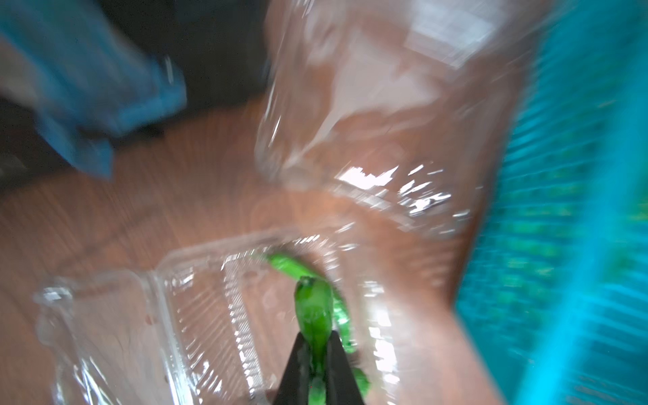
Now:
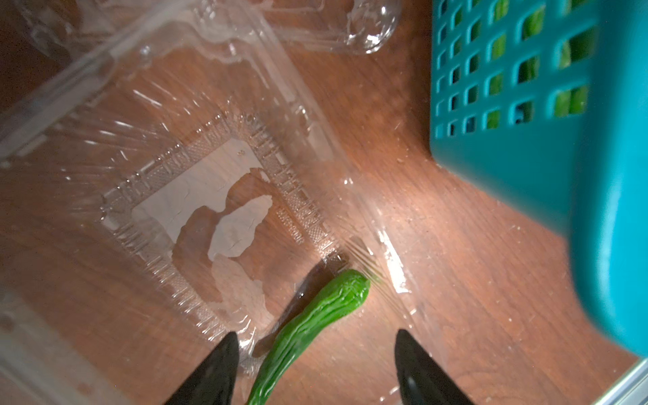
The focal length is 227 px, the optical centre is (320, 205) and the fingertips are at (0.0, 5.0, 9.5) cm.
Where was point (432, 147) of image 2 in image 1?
[454, 309]
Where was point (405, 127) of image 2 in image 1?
[441, 286]
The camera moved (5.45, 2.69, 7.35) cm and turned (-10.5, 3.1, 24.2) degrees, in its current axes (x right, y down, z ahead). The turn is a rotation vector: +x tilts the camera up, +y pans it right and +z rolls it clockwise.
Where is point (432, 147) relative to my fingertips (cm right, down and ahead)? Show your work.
Same point in image 1: (454, 309)
Lens distortion: small, but non-square pixels can throw off triangulation
Estimated depth: about 13.2 cm
Right of the camera: about 6.5 cm
Down from the camera: about -3.1 cm
From the fingertips = (right, down, depth) - fingertips = (6.5, -3.1, 13.2) - (0.0, 5.0, 9.5) = (6.5, -8.1, 3.7) cm
Is that point where the fingertips would close? no
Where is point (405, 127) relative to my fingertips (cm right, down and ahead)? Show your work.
Same point in image 1: (441, 286)
Lens distortion: small, but non-square pixels can throw off triangulation
Estimated depth: about 13.6 cm
Right of the camera: about 5.1 cm
Down from the camera: about -4.4 cm
From the fingertips = (right, down, depth) - fingertips = (5.1, -4.4, 13.6) - (0.0, 5.0, 9.5) = (5.1, -9.4, 4.1) cm
Is that point where the fingertips would close? no
